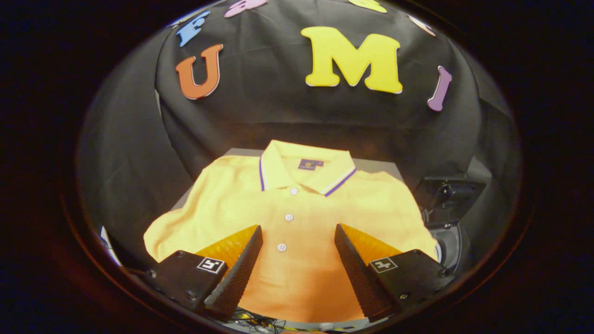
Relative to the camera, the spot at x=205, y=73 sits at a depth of 396 mm.
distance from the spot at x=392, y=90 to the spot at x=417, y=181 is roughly 619 mm
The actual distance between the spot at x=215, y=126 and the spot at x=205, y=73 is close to 303 mm.
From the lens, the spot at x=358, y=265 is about 73 mm away.
